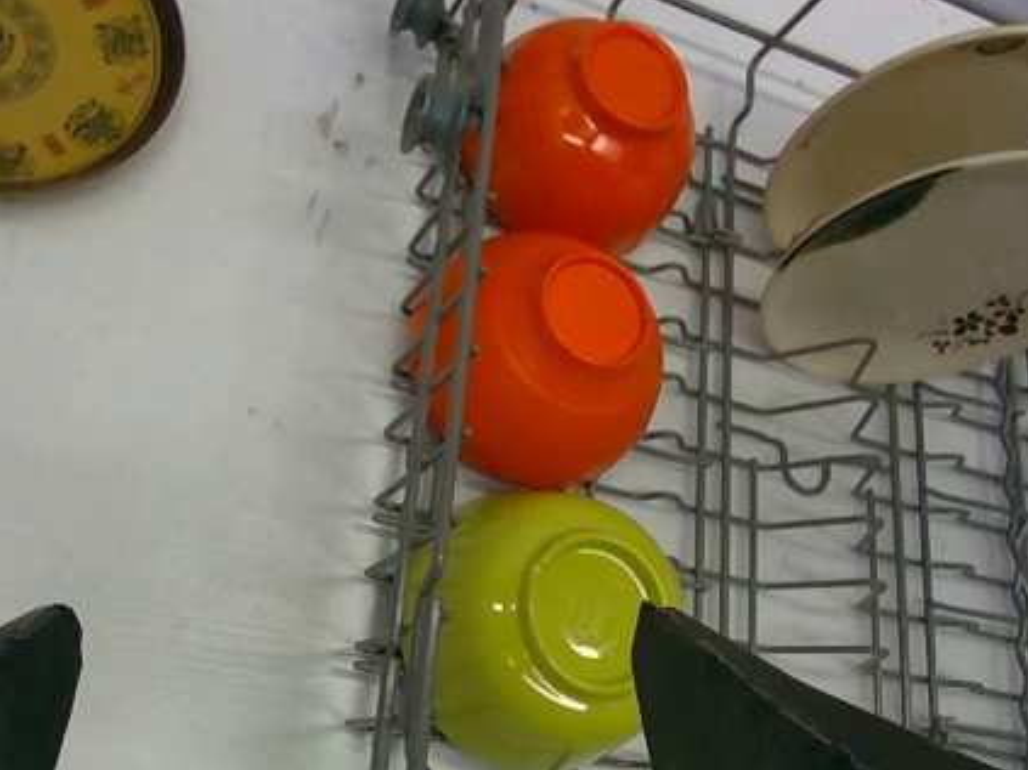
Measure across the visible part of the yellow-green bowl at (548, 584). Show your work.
Real span ≈ 10.4 cm
Edge pixels: (501, 765), (590, 498)
Span in the image = √((590 − 501)² + (765 − 498)²) = 281 px
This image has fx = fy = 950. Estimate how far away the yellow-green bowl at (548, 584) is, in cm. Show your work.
Distance = focal length × real span ÷ span in the image = 950 × 10.4 ÷ 281 = 35.2 cm
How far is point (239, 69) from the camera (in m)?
0.411
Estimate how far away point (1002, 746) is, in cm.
45.5
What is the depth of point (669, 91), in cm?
39.9
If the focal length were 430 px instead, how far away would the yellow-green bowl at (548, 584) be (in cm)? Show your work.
Distance = focal length × real span ÷ span in the image = 430 × 10.4 ÷ 281 = 15.9 cm
